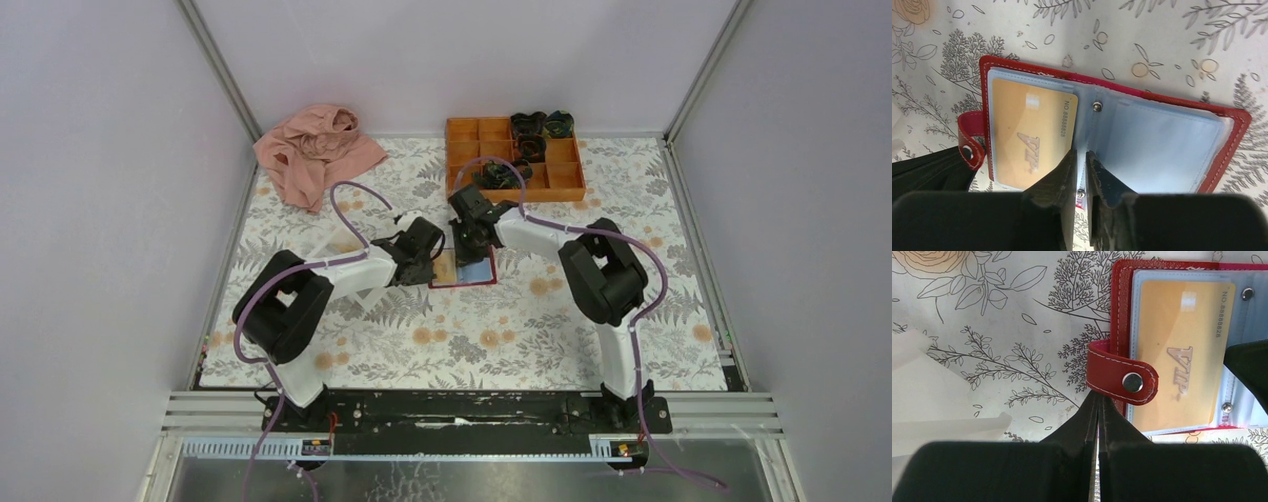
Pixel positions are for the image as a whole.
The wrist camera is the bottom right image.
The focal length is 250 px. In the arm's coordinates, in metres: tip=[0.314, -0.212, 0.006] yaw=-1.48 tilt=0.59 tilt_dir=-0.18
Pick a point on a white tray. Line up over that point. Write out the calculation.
White tray: at (907, 396)
Where the gripper would land: (1098, 394)
Offset right in the picture ≈ -0.102 m
Offset up in the picture ≈ 0.007 m
Picture right, in the arm's axes = (cos(yaw), sin(yaw)) = (cos(-1.48), sin(-1.48)) = (0.091, -0.996)
Picture up, in the arm's axes = (-sin(yaw), cos(yaw)) = (0.996, 0.091)
Move = offset right · picture right + offset up · picture up = -0.102 · (0.091, -0.996) + 0.007 · (0.996, 0.091) = (-0.002, 0.102) m
Goal = tip + move = (0.314, -0.212) + (-0.002, 0.102) = (0.312, -0.110) m
Distance to move = √((-0.002)² + 0.102²) = 0.102 m
Lined up already (within 0.02 m)? 0.102 ≥ 0.02, so no
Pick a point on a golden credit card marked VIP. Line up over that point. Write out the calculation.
Golden credit card marked VIP: at (1182, 337)
Where the gripper would land: (1098, 394)
Offset right in the picture ≈ 0.043 m
Offset up in the picture ≈ 0.036 m
Picture right, in the arm's axes = (cos(yaw), sin(yaw)) = (cos(-1.48), sin(-1.48)) = (0.091, -0.996)
Picture up, in the arm's axes = (-sin(yaw), cos(yaw)) = (0.996, 0.091)
Move = offset right · picture right + offset up · picture up = 0.043 · (0.091, -0.996) + 0.036 · (0.996, 0.091) = (0.040, -0.040) m
Goal = tip + move = (0.314, -0.212) + (0.040, -0.040) = (0.354, -0.252) m
Distance to move = √(0.040² + (-0.040)²) = 0.057 m
Lined up already (within 0.02 m)? 0.057 ≥ 0.02, so no
